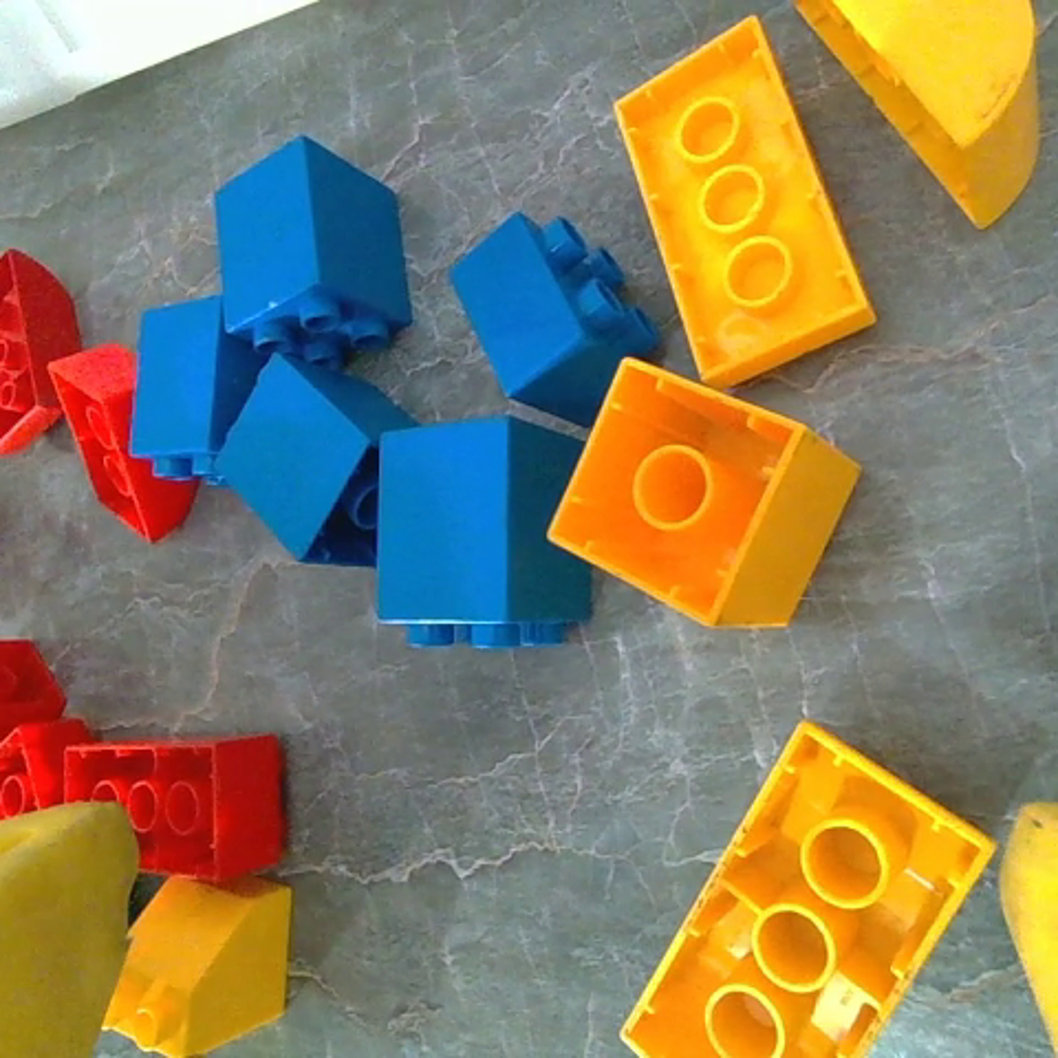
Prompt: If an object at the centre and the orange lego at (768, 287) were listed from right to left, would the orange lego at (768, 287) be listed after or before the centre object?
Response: before

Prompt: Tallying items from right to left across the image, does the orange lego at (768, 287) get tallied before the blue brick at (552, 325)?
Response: yes

